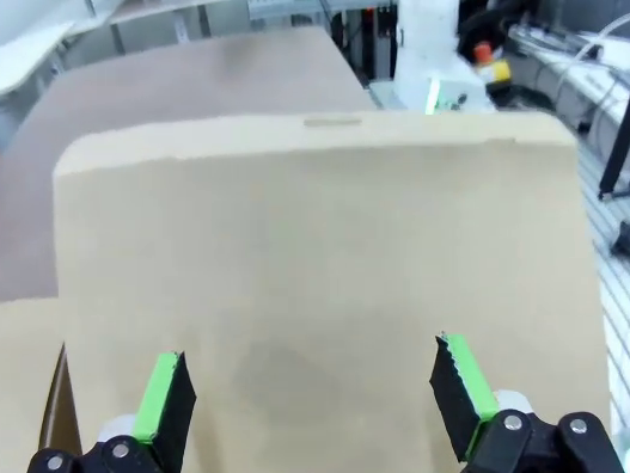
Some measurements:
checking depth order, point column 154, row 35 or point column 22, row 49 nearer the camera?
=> point column 22, row 49
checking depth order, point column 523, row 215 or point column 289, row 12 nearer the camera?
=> point column 523, row 215
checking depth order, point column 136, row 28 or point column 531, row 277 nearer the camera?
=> point column 531, row 277
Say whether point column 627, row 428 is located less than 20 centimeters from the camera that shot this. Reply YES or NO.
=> NO
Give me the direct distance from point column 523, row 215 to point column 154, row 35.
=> ~245.4 centimeters
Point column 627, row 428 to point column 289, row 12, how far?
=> ~172.6 centimeters
